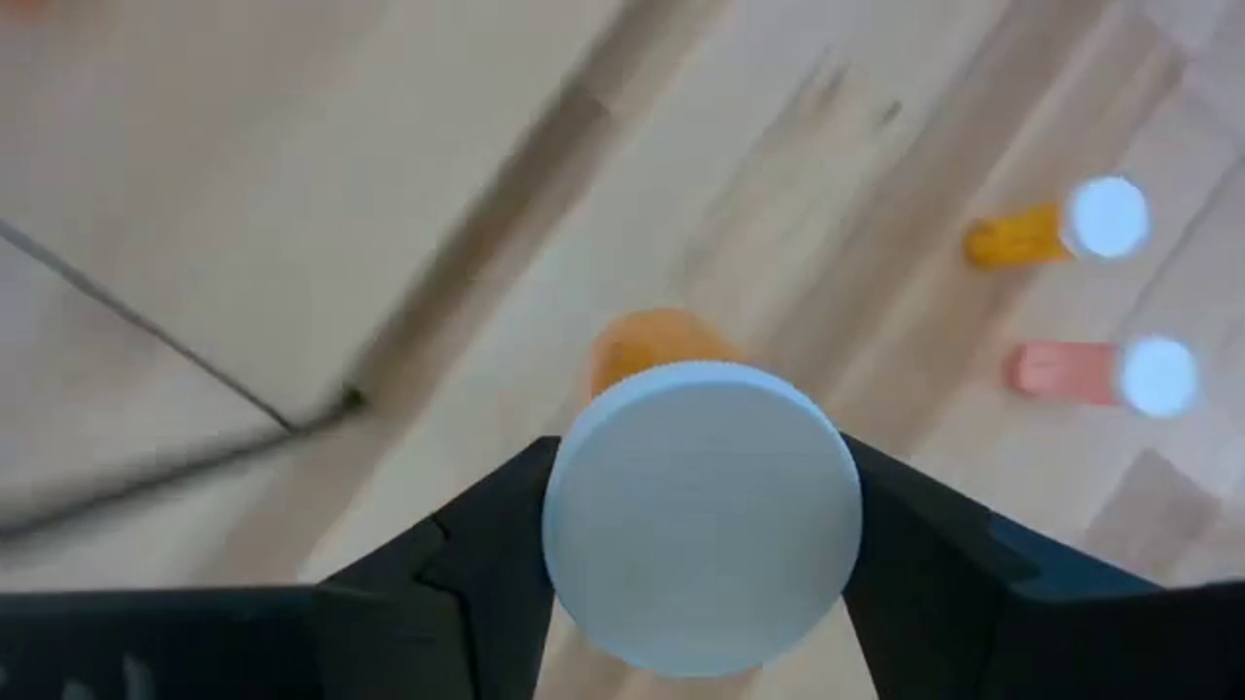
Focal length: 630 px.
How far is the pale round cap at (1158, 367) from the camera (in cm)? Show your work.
Actual size ≈ 2.6 cm
Endpoints: (1158, 337), (1158, 417)
Size in pixels = 417 − 337 = 80 px
Distance from the camera = focal length × actual size / size in pixels = 630 × 2.6 / 80 = 20.5 cm
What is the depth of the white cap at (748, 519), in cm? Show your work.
Actual size ≈ 4.4 cm
Endpoints: (543, 519), (860, 519)
Size in pixels = 860 − 543 = 317 px
Distance from the camera = focal length × actual size / size in pixels = 630 × 4.4 / 317 = 8.7 cm
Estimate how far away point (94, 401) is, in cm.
23.2
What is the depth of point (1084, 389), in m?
0.23
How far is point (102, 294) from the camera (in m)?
0.19
